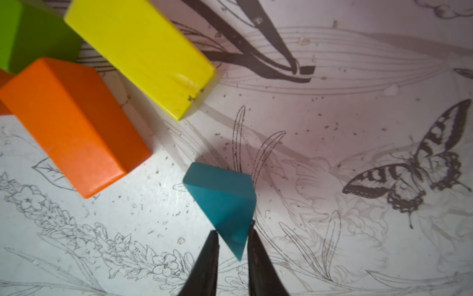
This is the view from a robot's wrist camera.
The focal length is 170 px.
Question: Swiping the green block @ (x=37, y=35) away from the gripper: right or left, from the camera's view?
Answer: Left

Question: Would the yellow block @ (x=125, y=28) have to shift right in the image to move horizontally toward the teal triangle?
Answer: Yes

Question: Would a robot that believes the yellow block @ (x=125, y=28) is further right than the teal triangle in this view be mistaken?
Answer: Yes

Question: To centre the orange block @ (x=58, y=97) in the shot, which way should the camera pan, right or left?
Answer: Left

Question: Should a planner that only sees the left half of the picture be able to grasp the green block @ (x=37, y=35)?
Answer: Yes

